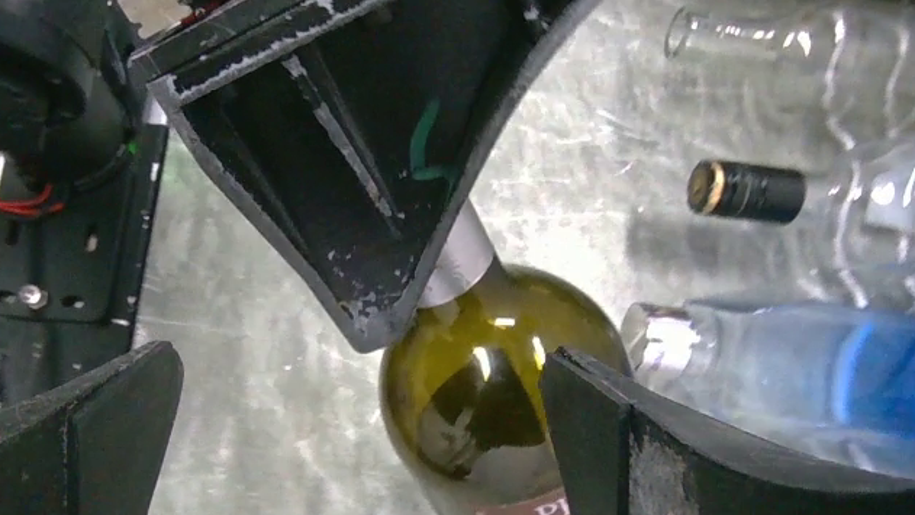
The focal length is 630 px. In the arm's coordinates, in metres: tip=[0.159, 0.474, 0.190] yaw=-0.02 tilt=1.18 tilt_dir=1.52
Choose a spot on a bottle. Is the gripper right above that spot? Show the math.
Bottle: pixel (502, 314)
Where the gripper would land: (350, 424)
Error right in the picture ≈ 0.036 m
Error up in the picture ≈ 0.013 m
Picture right, in the arm's axes = (cos(yaw), sin(yaw)) = (cos(-0.02), sin(-0.02)) = (1.000, -0.020)
Picture up, in the arm's axes = (-sin(yaw), cos(yaw)) = (0.020, 1.000)
Move = error right * picture right + error up * picture up = 0.036 * (1.000, -0.020) + 0.013 * (0.020, 1.000) = (0.036, 0.012) m
New position = tip + move = (0.159, 0.474) + (0.036, 0.012) = (0.195, 0.486) m
Distance to move = sqrt(0.036^2 + 0.012^2) = 0.038 m
Lined up (within 0.02 m)? 0.038 >= 0.02, so no
